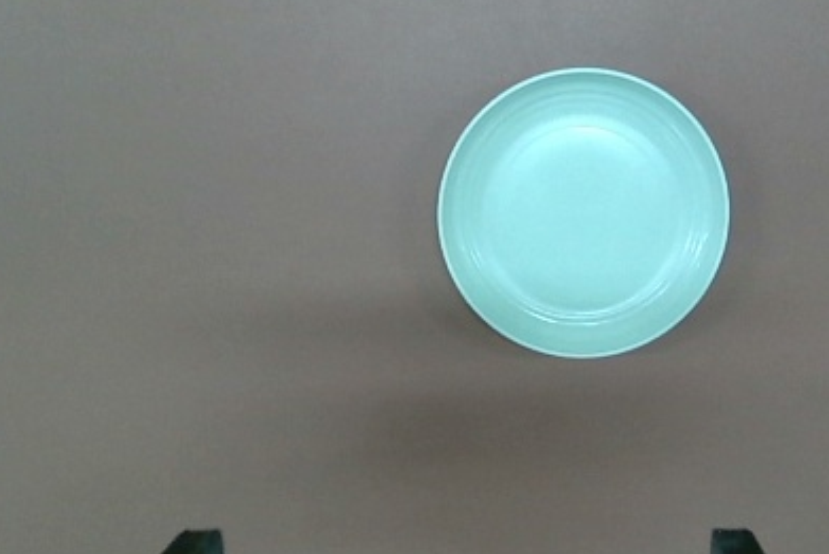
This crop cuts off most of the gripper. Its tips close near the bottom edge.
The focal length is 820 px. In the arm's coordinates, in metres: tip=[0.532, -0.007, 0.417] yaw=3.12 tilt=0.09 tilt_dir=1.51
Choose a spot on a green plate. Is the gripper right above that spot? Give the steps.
Green plate: at (584, 211)
Spot straight below the gripper: (508, 222)
Gap right in the image: about 0.053 m
Gap up in the image: about 0.006 m
Image right, in the arm's axes = (cos(yaw), sin(yaw)) = (cos(3.12), sin(3.12)) = (-1.000, 0.022)
Image up, in the arm's axes = (-sin(yaw), cos(yaw)) = (-0.022, -1.000)
Move = gap right * image right + gap up * image up = 0.053 * (-1.000, 0.022) + 0.006 * (-0.022, -1.000) = (-0.053, -0.005) m
Goal = tip + move = (0.532, -0.007) + (-0.053, -0.005) = (0.479, -0.012) m
Length of the move = sqrt((-0.053)^2 + (-0.005)^2) = 0.053 m
Lined up (within 0.02 m)? 0.053 >= 0.02, so no
